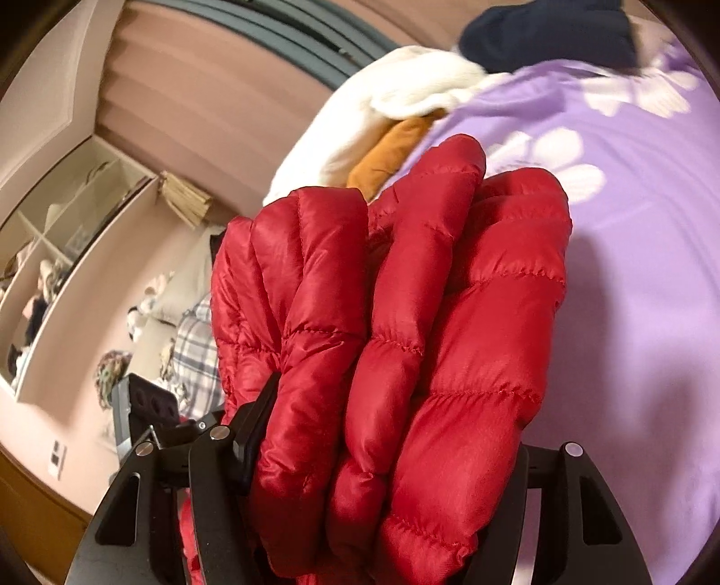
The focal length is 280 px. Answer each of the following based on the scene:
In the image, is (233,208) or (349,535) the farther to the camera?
(233,208)

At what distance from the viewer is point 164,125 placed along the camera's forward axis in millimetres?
990

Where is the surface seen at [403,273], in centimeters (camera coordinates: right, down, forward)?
(1.3, -0.9, 7.8)

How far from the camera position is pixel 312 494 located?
0.224ft

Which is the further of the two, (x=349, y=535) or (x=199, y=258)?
(x=199, y=258)

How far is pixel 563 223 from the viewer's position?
2.68 inches

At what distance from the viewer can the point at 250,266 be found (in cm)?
10.4

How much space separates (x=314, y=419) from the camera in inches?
2.95

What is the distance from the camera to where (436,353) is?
2.95 inches

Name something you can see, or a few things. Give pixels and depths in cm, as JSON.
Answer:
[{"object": "jacket", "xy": [396, 315], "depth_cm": 7.5}]

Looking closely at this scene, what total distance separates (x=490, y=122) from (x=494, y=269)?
23.8 cm

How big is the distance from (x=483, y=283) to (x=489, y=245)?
0.012 metres

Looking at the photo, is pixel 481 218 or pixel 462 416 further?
pixel 481 218

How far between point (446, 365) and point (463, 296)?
21mm

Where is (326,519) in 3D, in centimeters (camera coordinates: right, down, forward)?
(-1.0, 6.6, 6.8)

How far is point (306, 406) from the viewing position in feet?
0.247

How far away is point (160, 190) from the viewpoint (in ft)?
4.423

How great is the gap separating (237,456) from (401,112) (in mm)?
334
